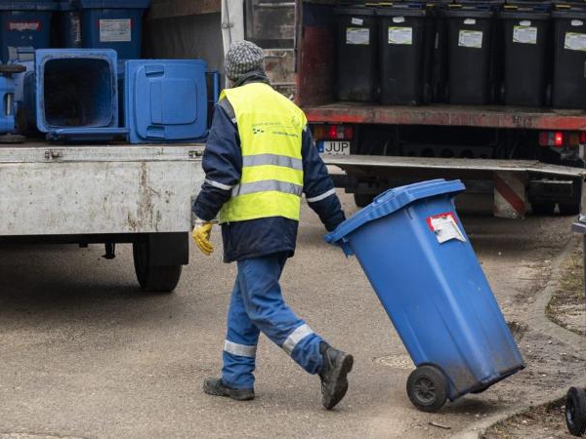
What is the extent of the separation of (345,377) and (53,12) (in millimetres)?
7590

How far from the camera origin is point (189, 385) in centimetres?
1148

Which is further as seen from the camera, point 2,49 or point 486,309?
point 2,49

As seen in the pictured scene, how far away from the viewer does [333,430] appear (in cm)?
1019

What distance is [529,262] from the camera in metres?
19.1

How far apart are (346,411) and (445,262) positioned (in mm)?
875

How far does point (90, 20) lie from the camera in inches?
668

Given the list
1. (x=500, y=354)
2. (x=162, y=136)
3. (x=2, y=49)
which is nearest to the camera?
(x=500, y=354)

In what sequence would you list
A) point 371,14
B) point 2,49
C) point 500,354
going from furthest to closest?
point 371,14 → point 2,49 → point 500,354

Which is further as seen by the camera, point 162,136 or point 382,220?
point 162,136

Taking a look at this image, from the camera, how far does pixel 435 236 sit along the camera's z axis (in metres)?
10.4

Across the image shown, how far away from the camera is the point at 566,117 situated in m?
19.7

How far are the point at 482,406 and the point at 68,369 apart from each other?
2212 millimetres

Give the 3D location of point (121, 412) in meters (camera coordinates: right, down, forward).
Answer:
(-0.72, 0.81, 10.53)

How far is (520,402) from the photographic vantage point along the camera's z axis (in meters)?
11.0

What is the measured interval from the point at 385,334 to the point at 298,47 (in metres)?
6.88

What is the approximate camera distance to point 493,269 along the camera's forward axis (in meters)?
18.3

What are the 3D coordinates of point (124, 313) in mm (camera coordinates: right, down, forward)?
(-994, 556, 14766)

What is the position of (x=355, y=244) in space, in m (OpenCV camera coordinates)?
(0.27, 0.11, 10.62)

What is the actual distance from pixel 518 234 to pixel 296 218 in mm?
11239

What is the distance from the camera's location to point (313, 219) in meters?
23.1

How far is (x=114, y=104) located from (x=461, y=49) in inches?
334

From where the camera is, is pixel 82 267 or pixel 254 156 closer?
pixel 254 156
